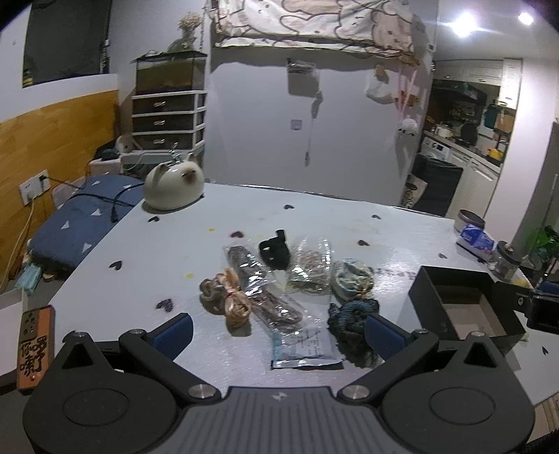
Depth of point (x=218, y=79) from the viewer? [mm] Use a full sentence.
In this image, the depth of point (x=218, y=79) is roughly 1069 millimetres.
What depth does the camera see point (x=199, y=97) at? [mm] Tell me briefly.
Point (x=199, y=97) is at a depth of 1018 millimetres.
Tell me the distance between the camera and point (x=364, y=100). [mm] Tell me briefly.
Looking through the camera, point (x=364, y=100) is about 1089 millimetres away.
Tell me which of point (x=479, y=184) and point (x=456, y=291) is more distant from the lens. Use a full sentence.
In terms of distance to the camera, between point (x=479, y=184) and point (x=456, y=291) the larger belongs to point (x=479, y=184).
